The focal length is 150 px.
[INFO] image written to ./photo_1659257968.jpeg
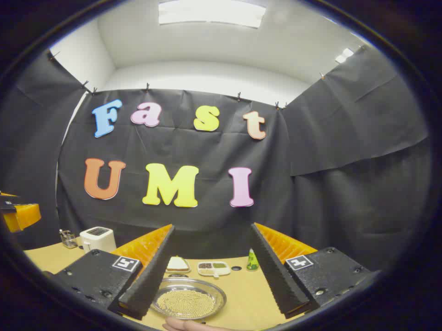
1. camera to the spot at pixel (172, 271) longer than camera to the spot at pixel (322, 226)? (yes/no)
No
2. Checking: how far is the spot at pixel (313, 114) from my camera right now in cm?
92.0 centimeters
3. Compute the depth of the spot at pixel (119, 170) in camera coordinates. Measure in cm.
83.1 centimeters
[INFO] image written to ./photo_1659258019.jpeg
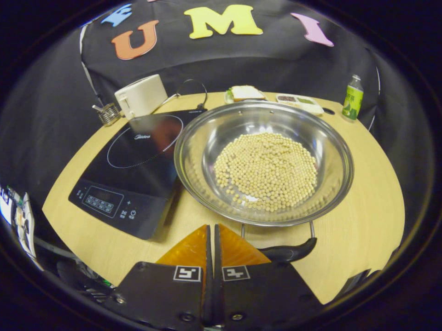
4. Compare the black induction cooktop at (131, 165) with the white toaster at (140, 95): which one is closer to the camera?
The black induction cooktop
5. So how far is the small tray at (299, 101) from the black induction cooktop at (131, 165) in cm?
55.2 centimeters
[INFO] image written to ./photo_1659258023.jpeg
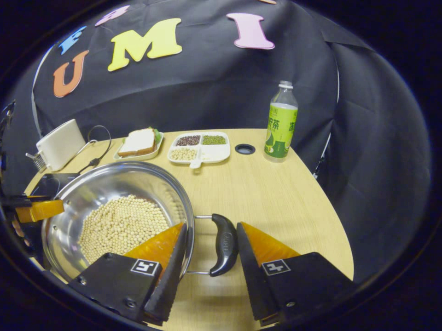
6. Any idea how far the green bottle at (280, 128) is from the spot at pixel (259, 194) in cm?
15.8 centimeters
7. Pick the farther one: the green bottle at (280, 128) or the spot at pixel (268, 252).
The green bottle at (280, 128)
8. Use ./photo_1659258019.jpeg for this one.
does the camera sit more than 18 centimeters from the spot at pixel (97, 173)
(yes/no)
Yes
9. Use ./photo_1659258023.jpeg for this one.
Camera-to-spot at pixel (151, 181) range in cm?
20.9 centimeters
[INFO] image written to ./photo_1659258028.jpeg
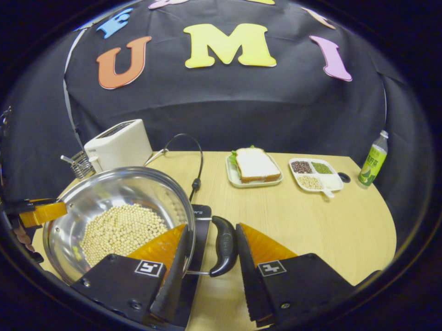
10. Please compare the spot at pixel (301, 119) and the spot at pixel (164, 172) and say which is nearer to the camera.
The spot at pixel (164, 172)
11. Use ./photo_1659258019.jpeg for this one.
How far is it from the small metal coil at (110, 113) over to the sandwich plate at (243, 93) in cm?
58.5 centimeters
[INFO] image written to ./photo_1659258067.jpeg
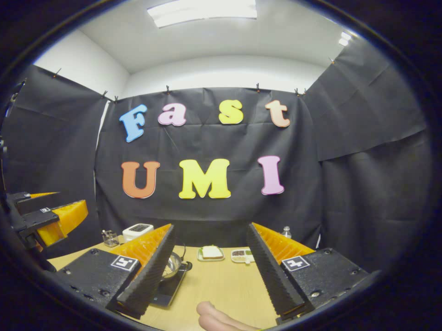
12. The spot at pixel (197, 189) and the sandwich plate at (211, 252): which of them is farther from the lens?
The spot at pixel (197, 189)
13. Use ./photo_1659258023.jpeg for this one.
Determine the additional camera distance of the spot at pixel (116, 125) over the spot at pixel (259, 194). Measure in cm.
30.3 centimeters
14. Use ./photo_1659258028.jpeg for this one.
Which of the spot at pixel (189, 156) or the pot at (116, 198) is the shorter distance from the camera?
The pot at (116, 198)
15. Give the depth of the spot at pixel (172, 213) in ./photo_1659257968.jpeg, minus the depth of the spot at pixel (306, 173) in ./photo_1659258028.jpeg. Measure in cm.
48.7 centimeters
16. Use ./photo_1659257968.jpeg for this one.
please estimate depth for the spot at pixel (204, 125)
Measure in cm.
110.6 centimeters
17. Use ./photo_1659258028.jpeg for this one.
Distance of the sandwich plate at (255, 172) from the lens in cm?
36.7 centimeters
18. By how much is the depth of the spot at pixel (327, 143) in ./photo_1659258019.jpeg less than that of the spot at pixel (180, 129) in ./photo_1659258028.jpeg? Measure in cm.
37.3 centimeters
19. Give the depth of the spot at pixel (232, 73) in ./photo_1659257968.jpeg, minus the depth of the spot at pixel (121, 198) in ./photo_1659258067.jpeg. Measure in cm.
82.6 centimeters
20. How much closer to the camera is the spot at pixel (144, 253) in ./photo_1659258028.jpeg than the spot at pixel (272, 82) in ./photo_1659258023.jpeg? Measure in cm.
42.4 centimeters
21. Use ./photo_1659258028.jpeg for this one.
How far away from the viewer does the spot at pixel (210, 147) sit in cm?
64.3 centimeters
